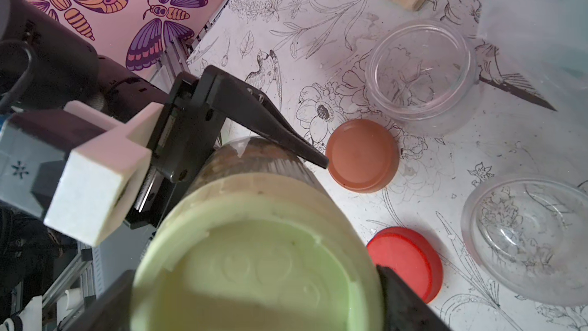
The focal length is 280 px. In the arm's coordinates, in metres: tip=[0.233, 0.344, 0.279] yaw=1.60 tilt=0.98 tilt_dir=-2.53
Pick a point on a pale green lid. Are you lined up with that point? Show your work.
Pale green lid: pixel (252, 292)
Going straight down, the gripper lands at: (257, 286)
Offset right in the image ≈ 0.007 m
Offset up in the image ≈ 0.001 m
Image right, in the arm's axes = (cos(yaw), sin(yaw)) = (cos(1.60), sin(1.60)) = (-0.029, 1.000)
Image up, in the arm's axes = (-sin(yaw), cos(yaw)) = (-1.000, -0.029)
Move = offset right * image right + offset up * image up = 0.007 * (-0.029, 1.000) + 0.001 * (-1.000, -0.029) = (-0.001, 0.007) m
Target = tip + move = (0.233, 0.344) + (-0.001, 0.007) = (0.232, 0.351) m
Length of the move = sqrt((-0.001)^2 + 0.007^2) = 0.007 m
Lined up (within 0.02 m)? 0.007 < 0.02, so yes
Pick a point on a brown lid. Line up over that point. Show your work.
Brown lid: pixel (362, 155)
Going straight down, the gripper lands at: (257, 286)
Offset right in the image ≈ -0.041 m (as if seen from straight overhead; perspective puts the point's pixel right of the landing spot)
Offset up in the image ≈ 0.089 m
Image right, in the arm's axes = (cos(yaw), sin(yaw)) = (cos(1.60), sin(1.60)) = (-0.029, 1.000)
Image up, in the arm's axes = (-sin(yaw), cos(yaw)) = (-1.000, -0.029)
Move = offset right * image right + offset up * image up = -0.041 * (-0.029, 1.000) + 0.089 * (-1.000, -0.029) = (-0.088, -0.044) m
Target = tip + move = (0.233, 0.344) + (-0.088, -0.044) = (0.145, 0.300) m
Length of the move = sqrt((-0.088)^2 + (-0.044)^2) = 0.098 m
Lined up to begin with (within 0.02 m)? 0.098 >= 0.02, so no
